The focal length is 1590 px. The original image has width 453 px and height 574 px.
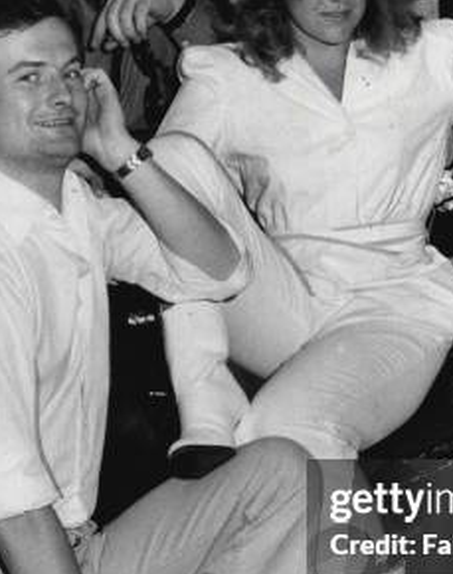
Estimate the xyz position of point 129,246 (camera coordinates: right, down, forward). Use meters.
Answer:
(-0.16, -0.07, 2.68)

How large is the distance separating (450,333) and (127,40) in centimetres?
84

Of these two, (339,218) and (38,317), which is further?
(339,218)

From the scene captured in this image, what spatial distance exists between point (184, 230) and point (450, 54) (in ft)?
2.43

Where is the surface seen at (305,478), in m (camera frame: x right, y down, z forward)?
(0.13, 0.30, 2.53)

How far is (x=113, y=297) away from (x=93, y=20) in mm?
669

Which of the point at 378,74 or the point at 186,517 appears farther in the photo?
the point at 378,74

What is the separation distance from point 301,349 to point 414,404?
22 centimetres

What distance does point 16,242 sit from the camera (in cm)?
244

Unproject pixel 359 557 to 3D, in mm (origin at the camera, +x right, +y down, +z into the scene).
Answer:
(217, 443, 2597)

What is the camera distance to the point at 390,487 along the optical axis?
278 cm

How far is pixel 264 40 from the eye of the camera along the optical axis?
2.99 metres

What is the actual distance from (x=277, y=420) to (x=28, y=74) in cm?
69

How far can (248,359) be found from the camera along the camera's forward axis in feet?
9.44

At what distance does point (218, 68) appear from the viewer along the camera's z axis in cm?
298

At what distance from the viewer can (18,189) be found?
8.12 feet

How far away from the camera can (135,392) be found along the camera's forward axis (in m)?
2.85

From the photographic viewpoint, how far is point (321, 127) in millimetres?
2956

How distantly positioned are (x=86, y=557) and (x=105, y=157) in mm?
638

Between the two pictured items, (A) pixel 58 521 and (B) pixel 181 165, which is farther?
(B) pixel 181 165

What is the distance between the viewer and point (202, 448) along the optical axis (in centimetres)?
260
